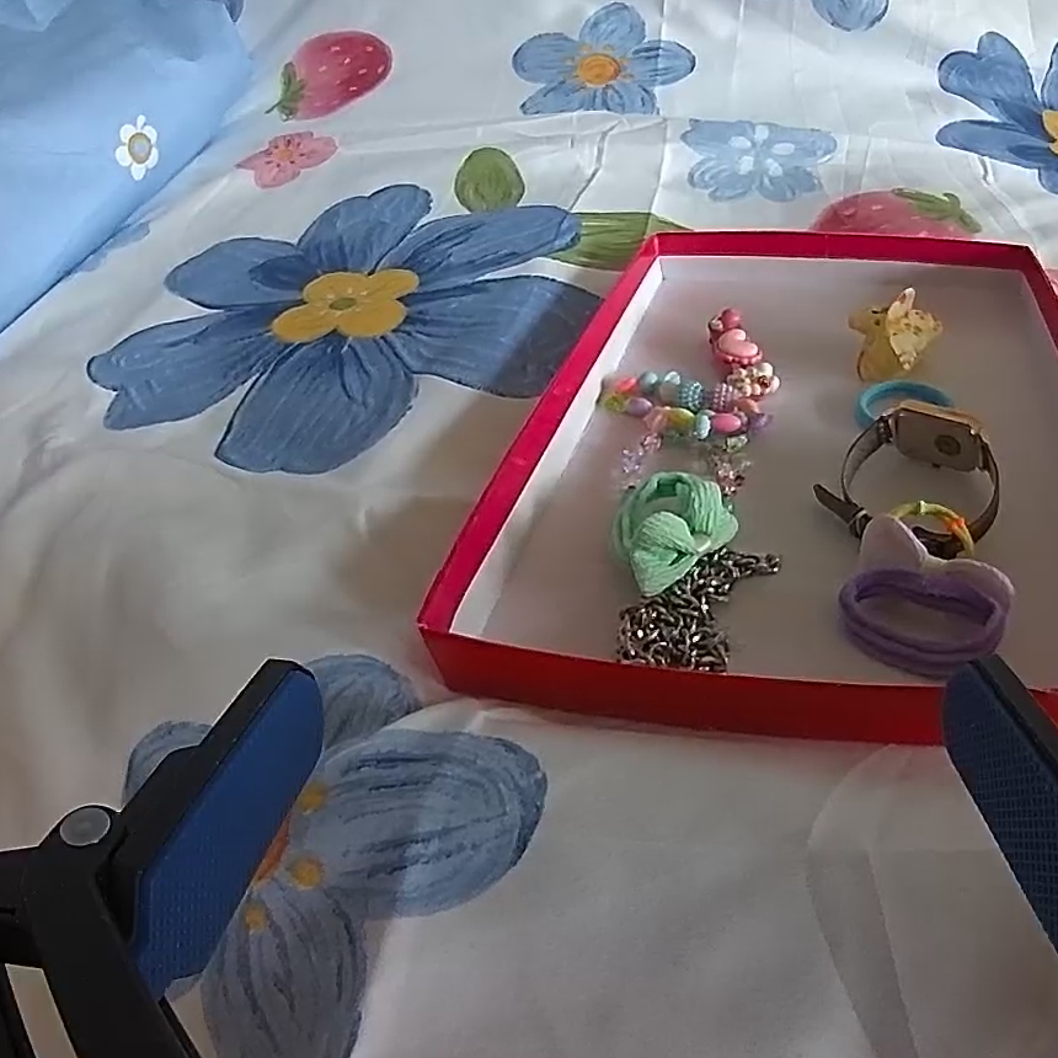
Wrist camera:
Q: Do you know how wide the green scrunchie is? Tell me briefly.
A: 3.9 centimeters wide.
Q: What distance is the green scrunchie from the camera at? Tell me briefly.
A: Around 22.2 centimeters.
